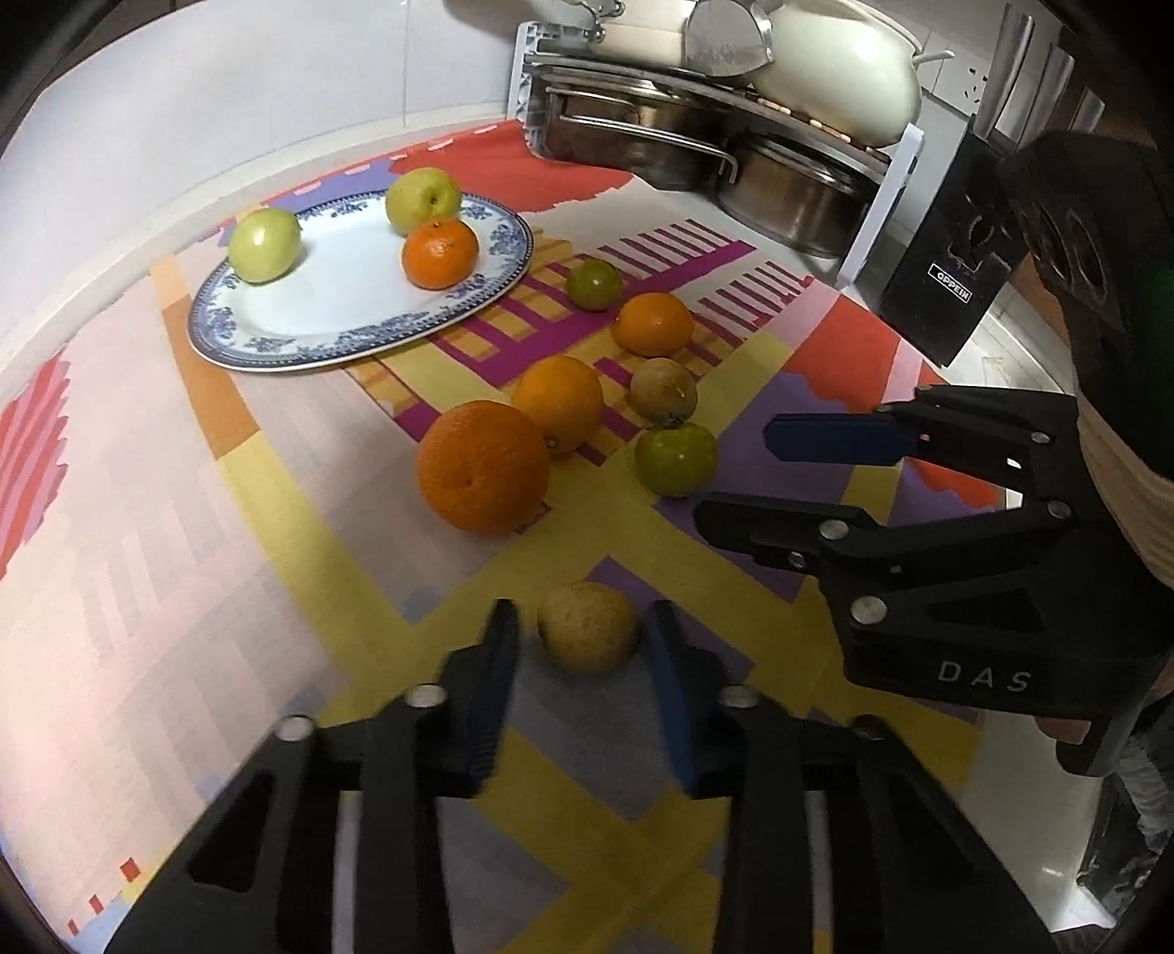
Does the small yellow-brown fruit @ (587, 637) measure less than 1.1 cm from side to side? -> No.
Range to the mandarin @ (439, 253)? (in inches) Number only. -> 7.7
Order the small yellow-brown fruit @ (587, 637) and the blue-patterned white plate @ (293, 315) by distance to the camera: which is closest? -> small yellow-brown fruit
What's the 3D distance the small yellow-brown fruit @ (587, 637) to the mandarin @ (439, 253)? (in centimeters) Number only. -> 19.4
